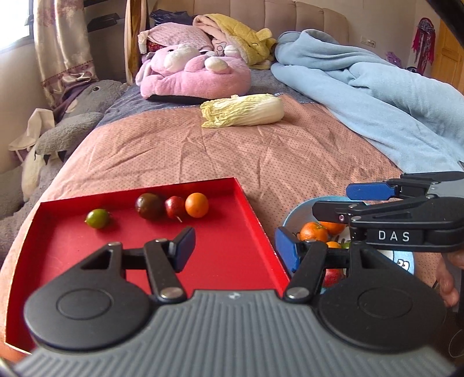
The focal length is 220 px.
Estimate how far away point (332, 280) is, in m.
0.197
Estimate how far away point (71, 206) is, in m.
0.263
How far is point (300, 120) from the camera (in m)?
0.545
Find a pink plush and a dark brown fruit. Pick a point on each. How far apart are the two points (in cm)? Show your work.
Pink plush: pixel (176, 70), depth ~ 59.7 cm
Dark brown fruit: pixel (148, 204), depth ~ 27.2 cm
Gap in the image plane ~ 38.1 cm
Depth gap = 59.7 - 27.2 = 32.5 cm
Straight-line distance = sqrt(gap in the image plane**2 + depth gap**2) = sqrt(38.1**2 + 32.5**2) = 50.1 cm
